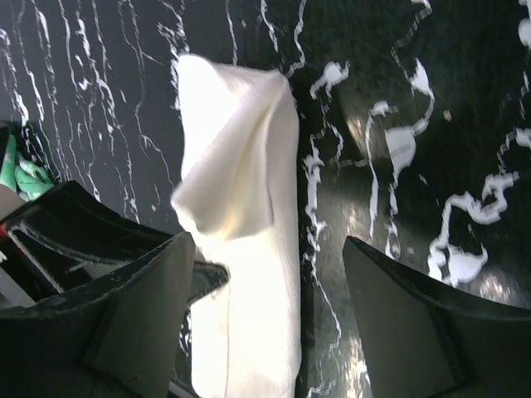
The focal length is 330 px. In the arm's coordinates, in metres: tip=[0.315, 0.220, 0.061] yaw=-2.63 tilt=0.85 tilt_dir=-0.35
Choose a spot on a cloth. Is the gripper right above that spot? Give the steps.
Cloth: at (235, 198)
Where the gripper would land: (317, 217)
Offset right in the image ~ -0.022 m
Offset up in the image ~ 0.017 m
Image right, in the arm's axes = (cos(yaw), sin(yaw)) = (cos(-2.63), sin(-2.63)) = (-0.872, -0.490)
Image up, in the arm's axes = (-sin(yaw), cos(yaw)) = (0.490, -0.872)
Move = offset right * image right + offset up * image up = -0.022 * (-0.872, -0.490) + 0.017 * (0.490, -0.872) = (0.028, -0.004) m
New position = tip + move = (0.315, 0.220) + (0.028, -0.004) = (0.343, 0.216) m
Distance to move = sqrt(0.028**2 + (-0.004)**2) = 0.028 m
Lined up (within 0.02 m)? 0.028 >= 0.02, so no
